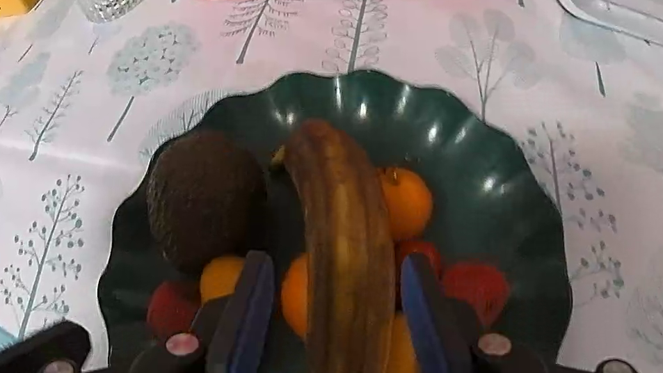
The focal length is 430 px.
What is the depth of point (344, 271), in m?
0.14
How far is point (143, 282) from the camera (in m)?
0.21
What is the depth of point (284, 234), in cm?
22.4
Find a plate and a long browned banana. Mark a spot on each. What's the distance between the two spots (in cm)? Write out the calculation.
Plate: pixel (494, 215), depth ~ 21.0 cm
Long browned banana: pixel (352, 268), depth ~ 14.1 cm
Gap in the image plane ~ 7.8 cm
Depth gap = 21.0 - 14.1 = 6.9 cm
Total distance = sqrt(gap in the image plane**2 + depth gap**2) = sqrt(7.8**2 + 6.9**2) = 10.4 cm
